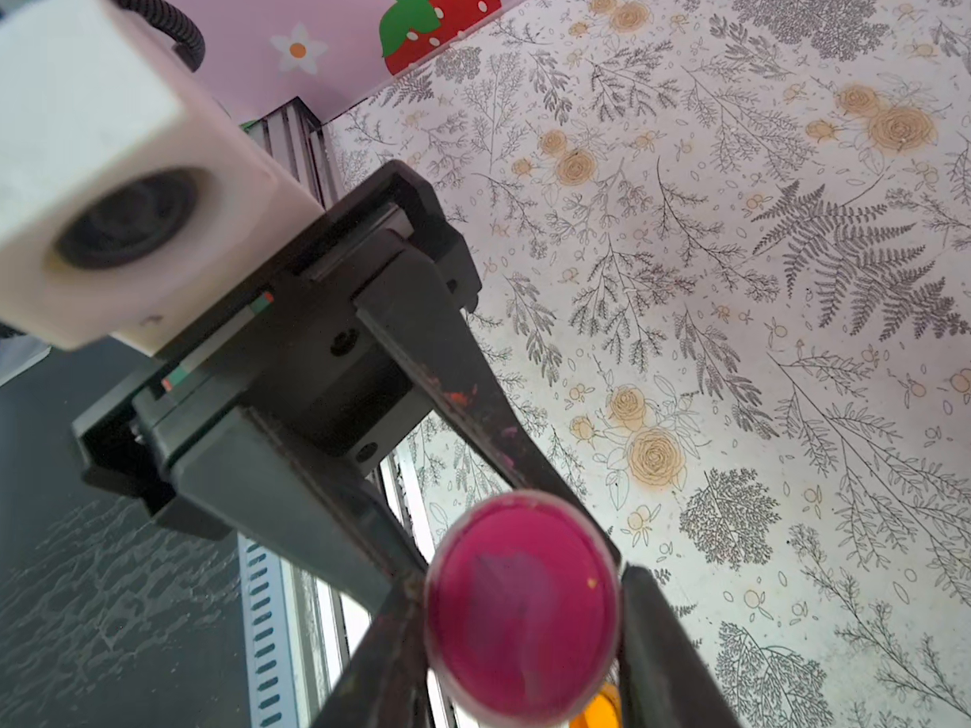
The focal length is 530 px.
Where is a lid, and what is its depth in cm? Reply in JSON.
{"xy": [521, 598], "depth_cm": 8.5}
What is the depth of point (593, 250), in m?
0.473
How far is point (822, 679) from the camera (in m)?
0.310
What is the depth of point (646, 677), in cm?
7.2
